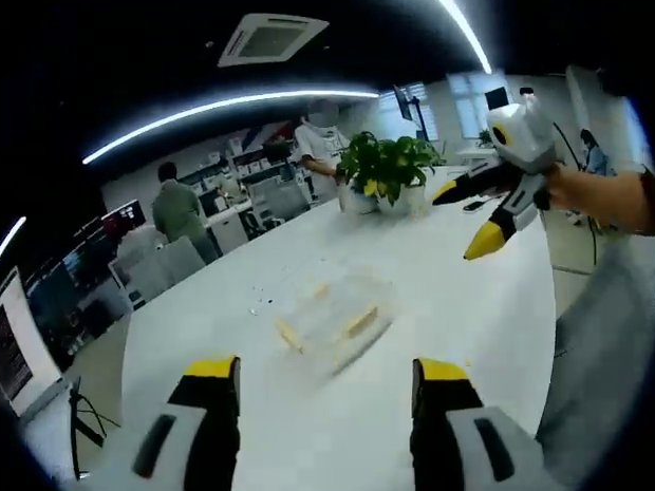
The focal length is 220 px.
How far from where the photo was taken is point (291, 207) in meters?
3.165

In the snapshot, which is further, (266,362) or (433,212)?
(433,212)

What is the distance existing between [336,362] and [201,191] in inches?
224.30

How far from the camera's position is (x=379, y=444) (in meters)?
0.178

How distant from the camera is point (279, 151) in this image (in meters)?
4.794

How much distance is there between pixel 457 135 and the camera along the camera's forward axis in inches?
173.19

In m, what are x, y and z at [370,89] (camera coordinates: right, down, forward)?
(1.222, -4.530, 5.200)

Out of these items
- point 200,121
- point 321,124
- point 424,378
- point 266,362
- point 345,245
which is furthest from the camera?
point 200,121

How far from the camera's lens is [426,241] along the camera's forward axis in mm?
604

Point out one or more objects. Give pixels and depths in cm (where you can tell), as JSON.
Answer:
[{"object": "potted green plant", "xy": [389, 169], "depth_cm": 71.2}, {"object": "clear plastic container", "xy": [331, 317]}, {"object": "round white table", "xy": [473, 312], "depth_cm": 31.7}]

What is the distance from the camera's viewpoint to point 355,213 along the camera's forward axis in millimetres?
1026

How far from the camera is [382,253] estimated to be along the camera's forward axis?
607mm

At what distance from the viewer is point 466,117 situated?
13.120 ft

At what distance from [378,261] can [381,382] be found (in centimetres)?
35.7

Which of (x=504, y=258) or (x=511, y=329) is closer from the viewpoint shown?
(x=511, y=329)

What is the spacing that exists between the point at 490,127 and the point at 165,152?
21.294 ft

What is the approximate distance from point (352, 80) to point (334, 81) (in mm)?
553

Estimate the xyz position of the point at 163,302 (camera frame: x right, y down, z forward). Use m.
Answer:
(-0.702, 0.233, 0.739)
